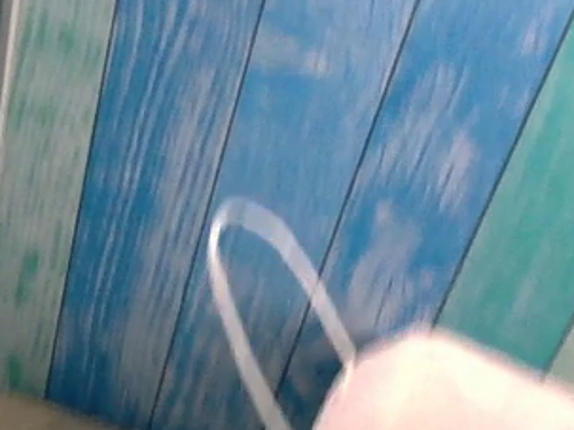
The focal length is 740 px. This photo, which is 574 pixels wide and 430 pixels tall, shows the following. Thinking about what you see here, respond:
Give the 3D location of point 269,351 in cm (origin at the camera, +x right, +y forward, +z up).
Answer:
(-1.3, 59.3, -11.0)

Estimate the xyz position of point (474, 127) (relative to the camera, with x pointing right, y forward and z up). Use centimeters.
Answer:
(12.7, 50.0, 5.9)

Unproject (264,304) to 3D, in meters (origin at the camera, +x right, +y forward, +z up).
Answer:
(-0.017, 0.578, -0.070)

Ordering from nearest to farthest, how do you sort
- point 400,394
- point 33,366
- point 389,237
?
point 400,394 → point 389,237 → point 33,366

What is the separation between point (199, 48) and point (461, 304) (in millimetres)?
265

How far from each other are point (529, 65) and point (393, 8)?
0.315 feet

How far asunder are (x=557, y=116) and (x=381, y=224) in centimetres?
14.2

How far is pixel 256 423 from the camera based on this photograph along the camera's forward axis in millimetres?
622

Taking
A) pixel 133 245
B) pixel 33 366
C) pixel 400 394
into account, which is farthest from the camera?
pixel 33 366

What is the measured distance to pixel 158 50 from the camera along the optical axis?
1.688 feet

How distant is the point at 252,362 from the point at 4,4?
1.053ft

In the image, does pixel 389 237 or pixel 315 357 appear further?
pixel 315 357

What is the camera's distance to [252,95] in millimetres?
516

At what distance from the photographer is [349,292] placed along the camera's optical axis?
1.843ft

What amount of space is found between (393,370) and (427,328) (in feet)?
0.626

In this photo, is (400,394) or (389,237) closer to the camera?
(400,394)

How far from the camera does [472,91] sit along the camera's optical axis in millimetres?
490

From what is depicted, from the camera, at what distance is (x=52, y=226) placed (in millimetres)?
581

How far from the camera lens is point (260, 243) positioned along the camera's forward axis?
1.832 feet

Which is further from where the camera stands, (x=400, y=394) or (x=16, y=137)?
(x=16, y=137)

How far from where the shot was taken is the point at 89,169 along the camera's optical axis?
1.831ft

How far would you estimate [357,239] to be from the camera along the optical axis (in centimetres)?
54.4

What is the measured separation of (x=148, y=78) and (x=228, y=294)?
174 millimetres
